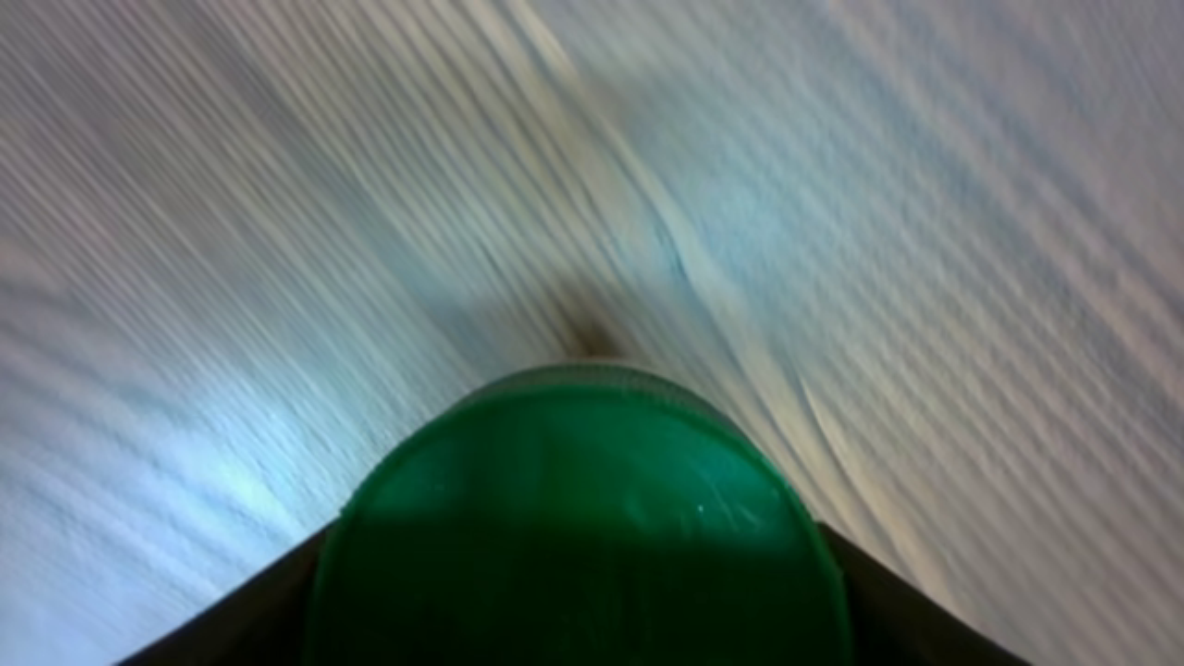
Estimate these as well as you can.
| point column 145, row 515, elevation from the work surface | 0.0 centimetres |
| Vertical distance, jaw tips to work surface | 10.3 centimetres |
